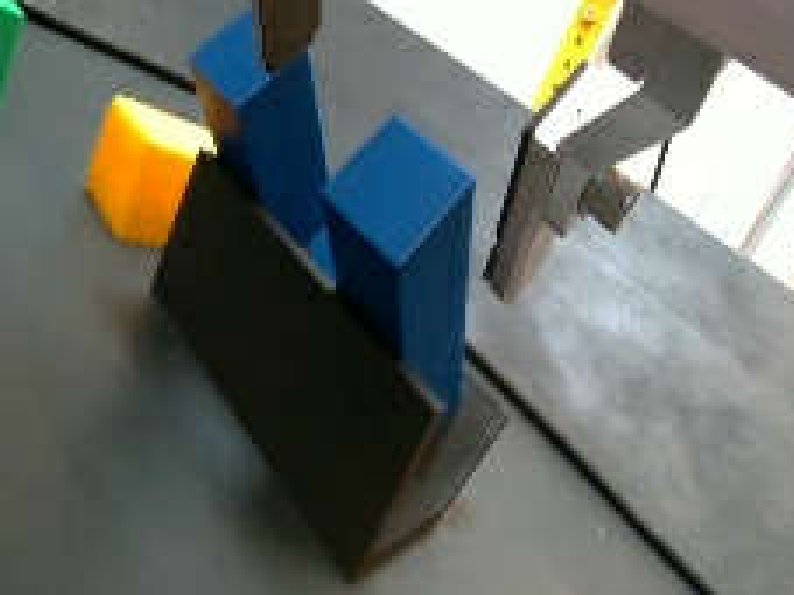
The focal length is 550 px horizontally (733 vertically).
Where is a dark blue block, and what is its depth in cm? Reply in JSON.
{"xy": [400, 215], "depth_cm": 14.3}
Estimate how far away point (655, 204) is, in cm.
44.1
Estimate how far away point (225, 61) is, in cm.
18.2
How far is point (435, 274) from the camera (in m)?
0.153
